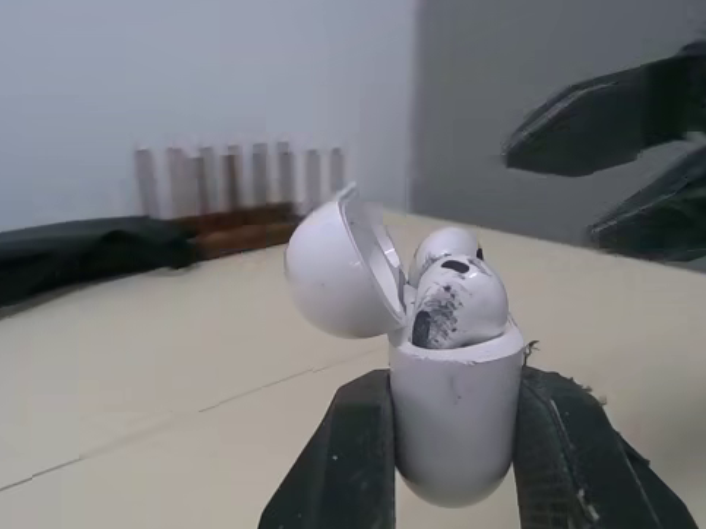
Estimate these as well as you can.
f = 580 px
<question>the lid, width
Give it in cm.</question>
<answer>about 1.7 cm</answer>
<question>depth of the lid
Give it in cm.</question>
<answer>about 7.8 cm</answer>
